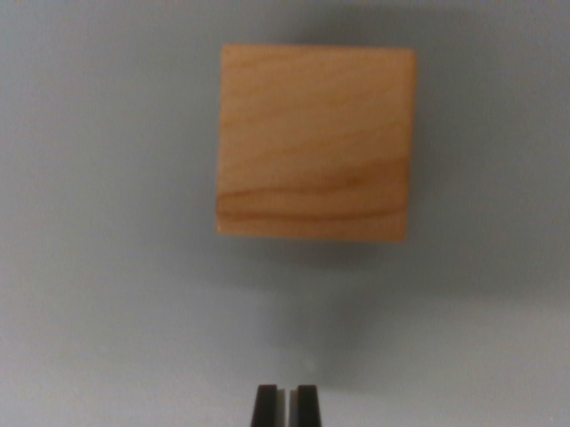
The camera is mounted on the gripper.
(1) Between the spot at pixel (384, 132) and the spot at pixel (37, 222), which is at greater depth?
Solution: spot at pixel (37, 222)
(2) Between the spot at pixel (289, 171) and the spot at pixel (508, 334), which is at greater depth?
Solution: spot at pixel (508, 334)
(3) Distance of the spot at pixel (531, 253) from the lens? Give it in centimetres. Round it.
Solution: 17
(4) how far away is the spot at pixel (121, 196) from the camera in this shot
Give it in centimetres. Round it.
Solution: 17
